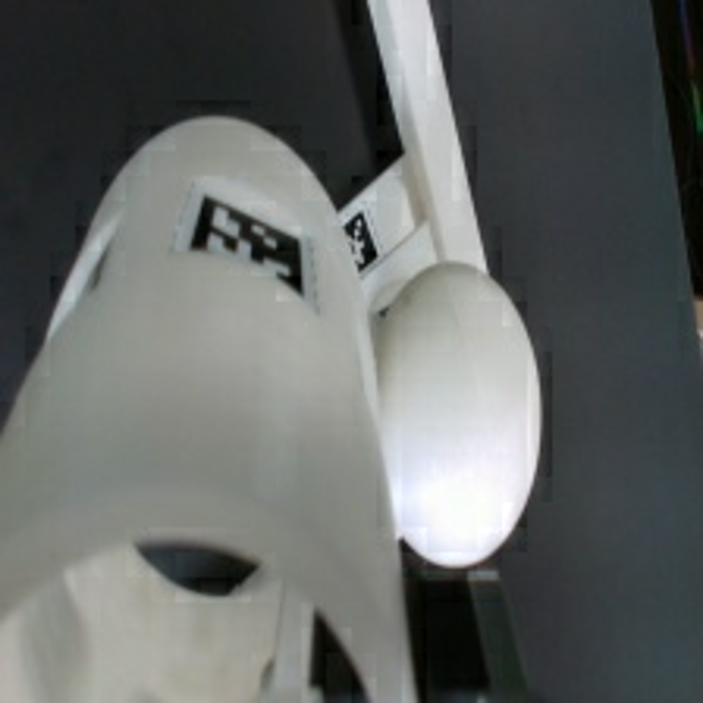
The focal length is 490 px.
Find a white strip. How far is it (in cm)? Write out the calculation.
Pixel: (406, 36)
Edge pixels: (403, 140), (452, 128)
Span in pixels = √((452 − 403)² + (140 − 128)²) = 50 px
True span ≈ 2.7 cm
Depth = focal length × true span ÷ span in pixels = 490 × 2.7 ÷ 50 = 26.5 cm
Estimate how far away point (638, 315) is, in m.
0.334
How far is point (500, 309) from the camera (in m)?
0.168
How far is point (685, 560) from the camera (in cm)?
36.2
